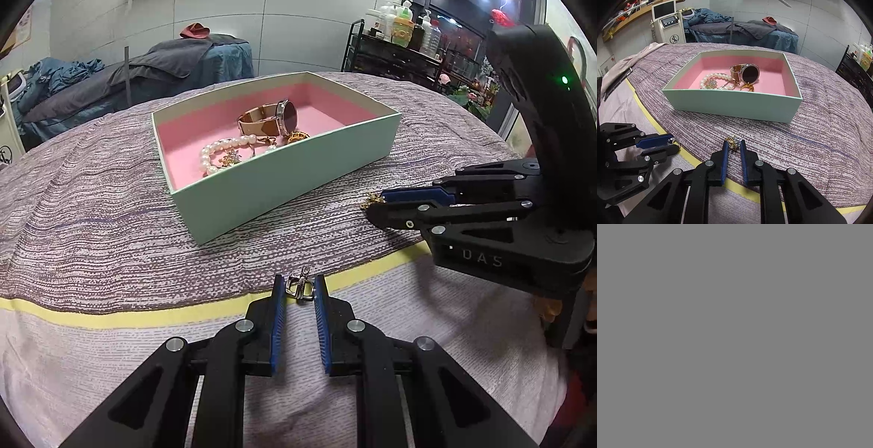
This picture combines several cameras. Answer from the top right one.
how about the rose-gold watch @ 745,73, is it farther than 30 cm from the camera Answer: No
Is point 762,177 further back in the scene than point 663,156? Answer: No
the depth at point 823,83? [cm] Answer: 19.0
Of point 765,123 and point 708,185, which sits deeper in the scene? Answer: point 765,123
